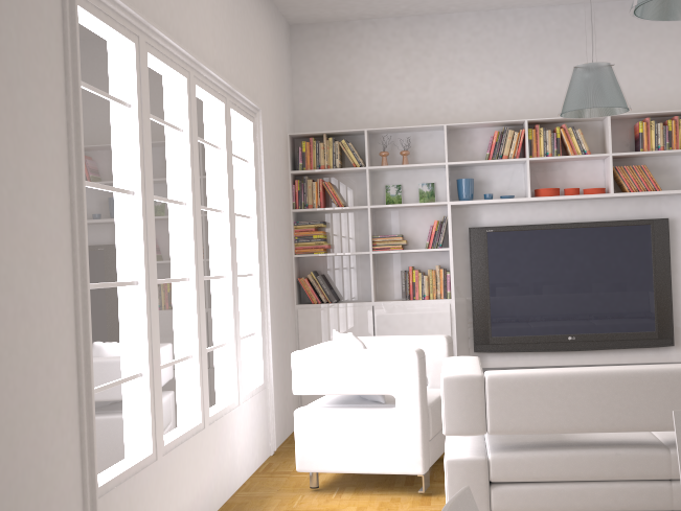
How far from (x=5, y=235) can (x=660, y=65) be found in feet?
21.1

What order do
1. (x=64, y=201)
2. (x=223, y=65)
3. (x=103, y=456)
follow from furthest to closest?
(x=223, y=65) > (x=103, y=456) > (x=64, y=201)

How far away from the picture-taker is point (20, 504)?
2906 millimetres

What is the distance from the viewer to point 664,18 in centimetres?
367

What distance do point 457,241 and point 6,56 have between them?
5482mm

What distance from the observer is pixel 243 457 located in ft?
19.1

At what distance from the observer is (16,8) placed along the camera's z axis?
3035 mm

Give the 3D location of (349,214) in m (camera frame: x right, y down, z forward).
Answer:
(0.08, -0.36, 8.12)

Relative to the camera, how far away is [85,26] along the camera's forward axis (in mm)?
3733

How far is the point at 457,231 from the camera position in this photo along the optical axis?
8003 mm

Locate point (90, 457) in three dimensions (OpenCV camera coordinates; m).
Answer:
(-0.92, 0.74, 3.40)

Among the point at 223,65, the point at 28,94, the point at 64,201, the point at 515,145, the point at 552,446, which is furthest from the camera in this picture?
the point at 515,145

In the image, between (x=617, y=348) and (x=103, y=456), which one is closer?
(x=103, y=456)

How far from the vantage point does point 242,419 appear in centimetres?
584

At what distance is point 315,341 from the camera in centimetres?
786

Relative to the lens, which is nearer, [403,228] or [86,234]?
[86,234]

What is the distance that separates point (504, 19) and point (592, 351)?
2.97 m

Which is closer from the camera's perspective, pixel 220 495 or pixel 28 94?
pixel 28 94

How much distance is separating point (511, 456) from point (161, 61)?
2491mm

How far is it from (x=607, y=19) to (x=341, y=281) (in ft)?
10.5

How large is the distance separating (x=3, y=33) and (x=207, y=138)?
2.58 m

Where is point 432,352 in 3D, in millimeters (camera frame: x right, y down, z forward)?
(613, 647, 6155)

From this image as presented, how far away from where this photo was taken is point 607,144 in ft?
25.2
